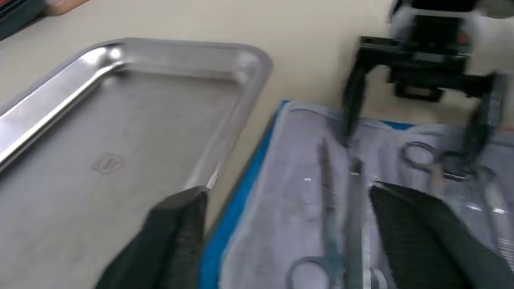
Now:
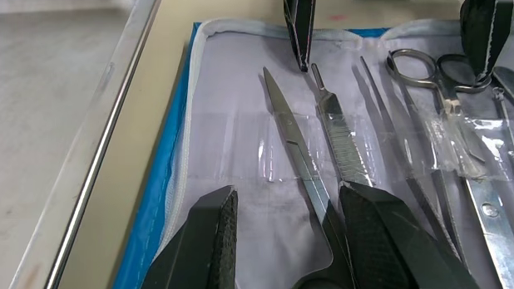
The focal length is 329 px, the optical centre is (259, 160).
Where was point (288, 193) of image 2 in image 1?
[316, 213]
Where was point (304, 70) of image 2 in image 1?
[346, 146]
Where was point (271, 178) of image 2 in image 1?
[309, 204]
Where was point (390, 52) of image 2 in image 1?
[407, 143]
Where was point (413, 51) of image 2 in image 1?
[425, 144]
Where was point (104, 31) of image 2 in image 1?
[225, 96]
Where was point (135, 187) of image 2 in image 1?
[232, 194]
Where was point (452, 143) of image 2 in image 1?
hidden
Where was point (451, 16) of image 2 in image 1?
[463, 121]
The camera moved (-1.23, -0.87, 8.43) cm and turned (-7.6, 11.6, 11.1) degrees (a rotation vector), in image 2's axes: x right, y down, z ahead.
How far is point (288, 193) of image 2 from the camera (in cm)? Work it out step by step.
Same point in image 1: (316, 213)
Lens distortion: small
Without the rotation = (316, 213) rotated by (7.6, -11.6, -11.1) degrees = (254, 163)
Parallax in x = 254 - 288 = -34 px
Pixels from centre = 254 - 259 = -5 px
Depth = (focal length * move right - pixels from centre * move ahead) / parallax = (329 * (-1.23) - (-5) * 8.43) / (-34) = (-404.67 - (-42.15)) / (-34) = -362.52 / (-34) = 10.7 cm
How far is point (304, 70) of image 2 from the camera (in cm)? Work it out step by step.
Same point in image 1: (346, 146)
Lens distortion: small
Without the rotation = (346, 146) rotated by (7.6, -11.6, -11.1) degrees = (270, 93)
Parallax in x = 270 - 304 = -34 px
Pixels from centre = 270 - 259 = 11 px
Depth = (focal length * move right - pixels from centre * move ahead) / parallax = (329 * (-1.23) - 11 * 8.43) / (-34) = (-404.67 - 92.73) / (-34) = -497.4 / (-34) = 14.6 cm
